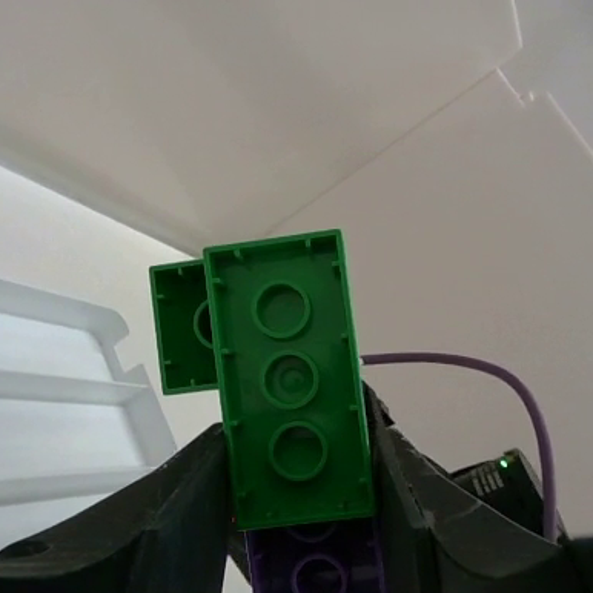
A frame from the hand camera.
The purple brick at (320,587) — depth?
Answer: 14.6 centimeters
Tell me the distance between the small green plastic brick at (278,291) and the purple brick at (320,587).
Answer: 7.2 centimeters
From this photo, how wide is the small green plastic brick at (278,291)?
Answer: 3.1 centimeters
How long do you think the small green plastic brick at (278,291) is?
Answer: 6.4 centimeters
